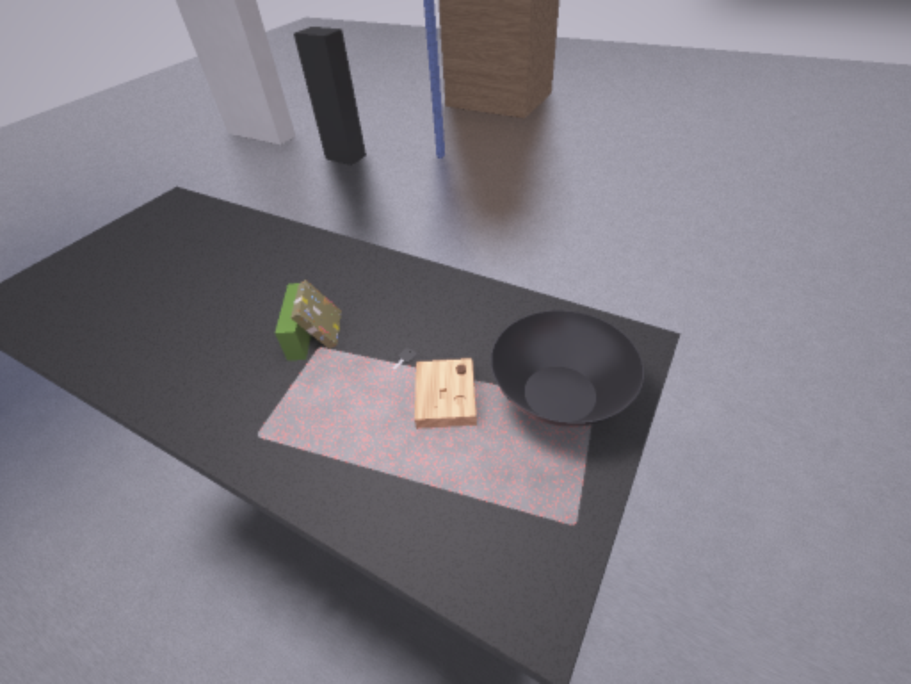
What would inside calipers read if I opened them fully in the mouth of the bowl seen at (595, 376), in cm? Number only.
22

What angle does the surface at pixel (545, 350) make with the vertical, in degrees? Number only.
39

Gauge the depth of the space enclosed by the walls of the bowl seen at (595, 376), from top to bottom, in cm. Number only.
8

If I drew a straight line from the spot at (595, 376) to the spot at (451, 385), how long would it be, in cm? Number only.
24

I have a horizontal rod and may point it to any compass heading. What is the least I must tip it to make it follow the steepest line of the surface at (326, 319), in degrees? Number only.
61

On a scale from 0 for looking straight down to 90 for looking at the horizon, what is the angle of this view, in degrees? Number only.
44

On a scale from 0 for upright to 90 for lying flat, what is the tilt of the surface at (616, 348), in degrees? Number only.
30

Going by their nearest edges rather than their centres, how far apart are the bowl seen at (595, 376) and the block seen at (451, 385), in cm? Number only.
5

